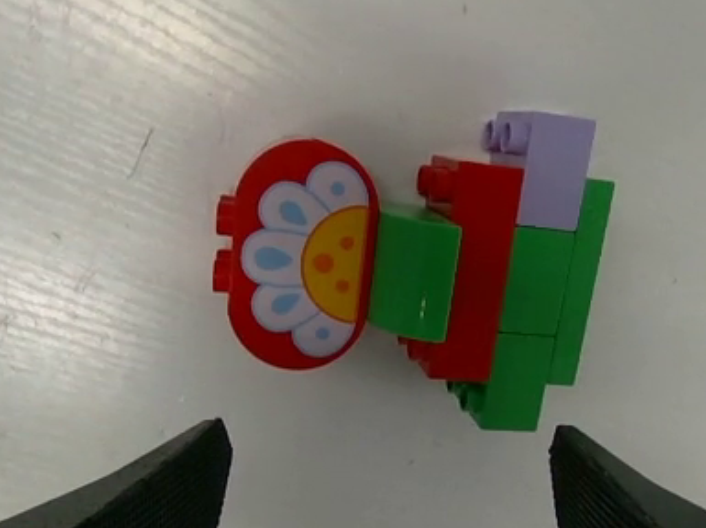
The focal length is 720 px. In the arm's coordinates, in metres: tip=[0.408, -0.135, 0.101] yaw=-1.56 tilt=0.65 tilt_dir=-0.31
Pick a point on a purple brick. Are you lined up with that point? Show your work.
Purple brick: pixel (551, 143)
Where the gripper would land if lowered straight down: (347, 355)
Gap right in the image ≈ 0.059 m
Gap up in the image ≈ 0.059 m
Image right, in the arm's axes = (cos(yaw), sin(yaw)) = (cos(-1.56), sin(-1.56)) = (0.011, -1.000)
Image up, in the arm's axes = (-sin(yaw), cos(yaw)) = (1.000, 0.011)
Move = gap right · image right + gap up · image up = 0.059 · (0.011, -1.000) + 0.059 · (1.000, 0.011) = (0.060, -0.058) m
New position = tip + move = (0.408, -0.135) + (0.060, -0.058) = (0.468, -0.193) m
Distance to move = √(0.060² + (-0.058)²) = 0.083 m
Lined up (within 0.02 m)? 0.083 ≥ 0.02, so no
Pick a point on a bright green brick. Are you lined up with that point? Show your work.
Bright green brick: pixel (541, 252)
Where the gripper would land if lowered straight down: (347, 355)
Gap right in the image ≈ 0.057 m
Gap up in the image ≈ 0.028 m
Image right, in the arm's axes = (cos(yaw), sin(yaw)) = (cos(-1.56), sin(-1.56)) = (0.011, -1.000)
Image up, in the arm's axes = (-sin(yaw), cos(yaw)) = (1.000, 0.011)
Move = gap right · image right + gap up · image up = 0.057 · (0.011, -1.000) + 0.028 · (1.000, 0.011) = (0.029, -0.057) m
New position = tip + move = (0.408, -0.135) + (0.029, -0.057) = (0.437, -0.192) m
Distance to move = √(0.029² + (-0.057)²) = 0.064 m
Lined up (within 0.02 m)? 0.064 ≥ 0.02, so no
